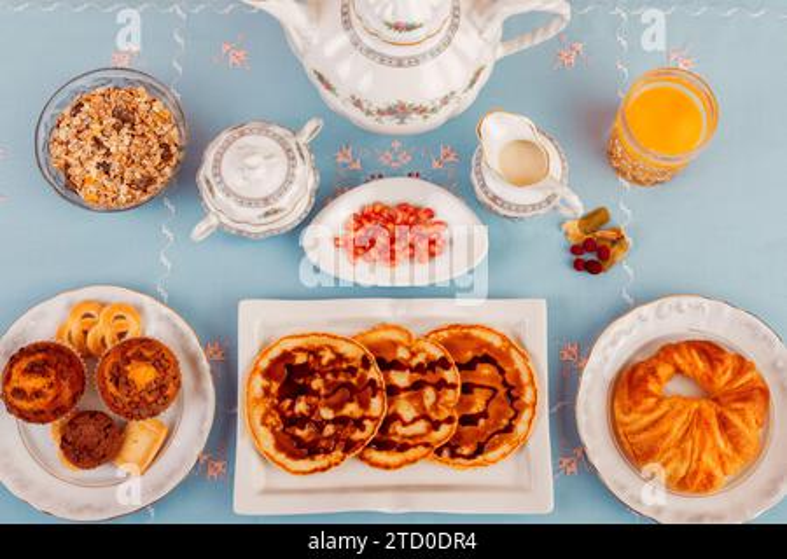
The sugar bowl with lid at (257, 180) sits 1117 millimeters from the camera.
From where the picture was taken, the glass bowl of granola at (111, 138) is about 1167 millimeters away.
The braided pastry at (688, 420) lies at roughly 1149 millimeters from the camera.
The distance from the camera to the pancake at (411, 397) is 1155 millimeters.
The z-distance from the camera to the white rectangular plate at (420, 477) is 1171 millimeters.
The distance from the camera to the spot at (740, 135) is 1221 millimeters.
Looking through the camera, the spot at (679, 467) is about 1146 millimeters away.
